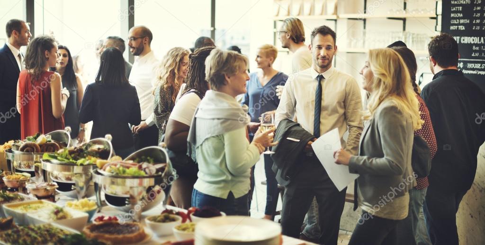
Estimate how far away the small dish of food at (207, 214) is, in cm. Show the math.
Edge pixels: (188, 214), (226, 214)
True span ≈ 14.5 cm
Span in pixels = 226 − 188 = 38 px
Focal length ≈ 520 px
Depth = focal length × true span ÷ span in pixels = 520 × 14.5 ÷ 38 = 198.4 cm
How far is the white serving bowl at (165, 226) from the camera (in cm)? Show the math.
Edge pixels: (144, 223), (181, 219)
True span ≈ 13.9 cm
Span in pixels = √((181 − 144)² + (223 − 219)²) = 37 px
Depth = focal length × true span ÷ span in pixels = 520 × 13.9 ÷ 37 = 195.4 cm
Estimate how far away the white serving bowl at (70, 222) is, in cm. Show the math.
Edge pixels: (27, 213), (87, 222)
True span ≈ 23.3 cm
Span in pixels = √((87 − 27)² + (222 − 213)²) = 61 px
Depth = focal length × true span ÷ span in pixels = 520 × 23.3 ÷ 61 = 198.6 cm
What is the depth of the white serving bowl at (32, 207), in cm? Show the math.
Edge pixels: (3, 212), (57, 205)
True span ≈ 21.5 cm
Span in pixels = √((57 − 3)² + (212 − 205)²) = 54 px
Depth = focal length × true span ÷ span in pixels = 520 × 21.5 ÷ 54 = 207.0 cm
